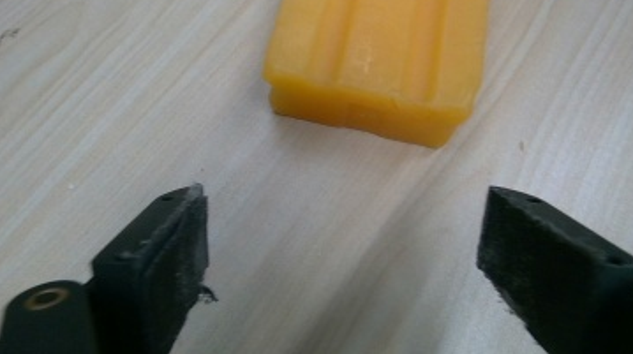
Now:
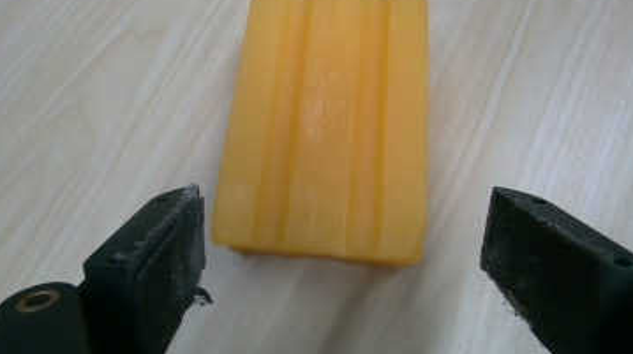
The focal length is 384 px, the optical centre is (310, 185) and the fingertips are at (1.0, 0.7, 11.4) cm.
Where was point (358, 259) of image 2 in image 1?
[408, 112]
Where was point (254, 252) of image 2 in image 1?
[293, 113]
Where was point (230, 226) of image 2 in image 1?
[284, 58]
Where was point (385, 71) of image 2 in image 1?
out of view
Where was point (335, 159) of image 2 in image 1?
[397, 13]
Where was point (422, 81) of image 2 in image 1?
out of view
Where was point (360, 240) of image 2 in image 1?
[414, 90]
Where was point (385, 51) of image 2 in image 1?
out of view
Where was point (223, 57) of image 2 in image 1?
out of view
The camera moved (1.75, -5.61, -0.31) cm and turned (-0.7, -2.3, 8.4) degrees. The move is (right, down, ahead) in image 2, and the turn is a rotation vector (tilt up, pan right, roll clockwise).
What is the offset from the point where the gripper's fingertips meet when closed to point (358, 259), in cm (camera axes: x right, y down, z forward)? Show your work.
Same point in image 1: (408, 112)
Lens distortion: small
Without the rotation = (408, 112) rotated by (0.7, 2.3, -8.4) degrees = (413, 91)
Parallax in y = 91 - 259 = -168 px
Pixels from centre = 91 - 185 = -94 px
Depth = (focal length * move down - pixels from centre * move ahead) / parallax = (384 * (-5.61) - (-94) * (-0.31)) / (-168) = (-2154.24 - 29.14) / (-168) = -2183.38 / (-168) = 13.0 cm
Right of the camera = (x - centre x) * depth / focal length = (358 - 310) * 13.0 / 384 = 1.6 cm
Down from the camera = (y - centre y) * depth / focal length = (259 - 185) * 13.0 / 384 = 2.5 cm
Offset = (right, down, depth) - fingertips = (1.6, 2.5, 13.0) - (1.0, 0.7, 11.4) = (0.6, 1.8, 1.6) cm
Would closing now pinch that exact spot? no
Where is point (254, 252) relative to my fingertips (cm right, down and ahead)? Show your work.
Same point in image 1: (293, 113)
Lens distortion: small
Without the rotation = (293, 113) rotated by (0.7, 2.3, -8.4) degrees = (298, 110)
Parallax in y = 110 - 252 = -142 px
Pixels from centre = 110 - 185 = -75 px
Depth = (focal length * move down - pixels from centre * move ahead) / parallax = (384 * (-5.61) - (-75) * (-0.31)) / (-142) = (-2154.24 - 23.25) / (-142) = -2177.49 / (-142) = 15.3 cm
Right of the camera = (x - centre x) * depth / focal length = (254 - 310) * 15.3 / 384 = -2.2 cm
Down from the camera = (y - centre y) * depth / focal length = (252 - 185) * 15.3 / 384 = 2.7 cm
Offset = (right, down, depth) - fingertips = (-2.2, 2.7, 15.3) - (1.0, 0.7, 11.4) = (-3.2, 2.0, 3.9) cm
Would closing now pinch that exact spot? no
